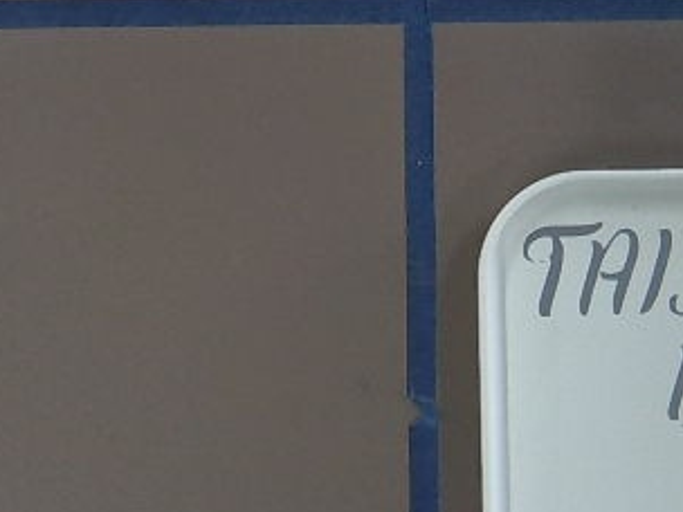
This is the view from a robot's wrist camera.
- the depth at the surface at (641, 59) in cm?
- About 36.1 centimetres
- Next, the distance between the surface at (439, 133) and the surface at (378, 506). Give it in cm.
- About 12.8 centimetres
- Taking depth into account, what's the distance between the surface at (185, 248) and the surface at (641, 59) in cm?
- About 16.7 centimetres
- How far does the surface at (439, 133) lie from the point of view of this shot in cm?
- About 35.6 centimetres
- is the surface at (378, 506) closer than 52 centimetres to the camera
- Yep
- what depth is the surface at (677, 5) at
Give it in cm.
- About 36.1 centimetres
